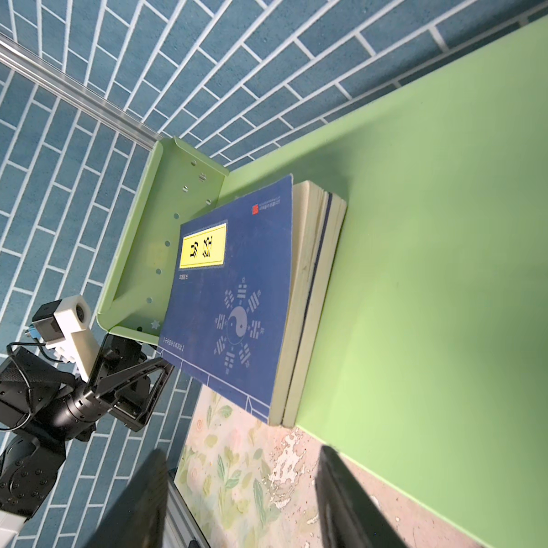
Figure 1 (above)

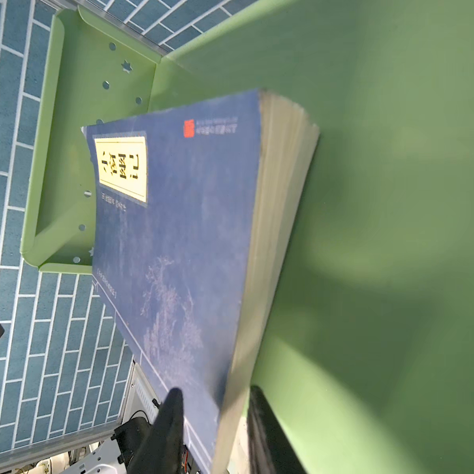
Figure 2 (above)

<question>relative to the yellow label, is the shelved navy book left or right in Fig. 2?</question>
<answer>Right</answer>
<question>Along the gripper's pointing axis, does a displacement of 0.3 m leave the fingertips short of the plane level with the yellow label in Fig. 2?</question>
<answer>No</answer>
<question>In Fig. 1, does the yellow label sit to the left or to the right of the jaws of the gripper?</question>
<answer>Left</answer>
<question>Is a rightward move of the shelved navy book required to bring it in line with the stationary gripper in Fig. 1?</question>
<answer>No</answer>
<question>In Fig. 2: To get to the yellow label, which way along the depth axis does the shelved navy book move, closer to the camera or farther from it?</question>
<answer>Farther</answer>
